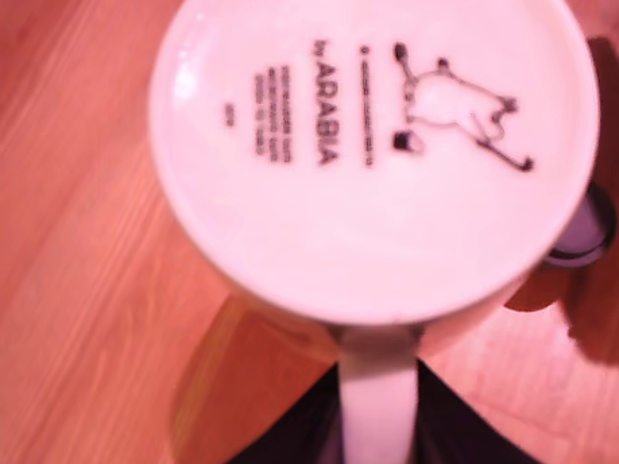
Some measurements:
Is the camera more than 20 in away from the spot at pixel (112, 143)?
No.
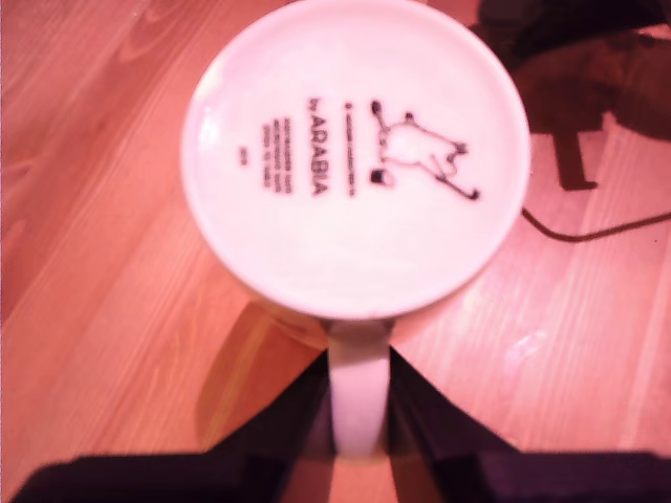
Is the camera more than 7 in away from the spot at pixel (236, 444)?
No.
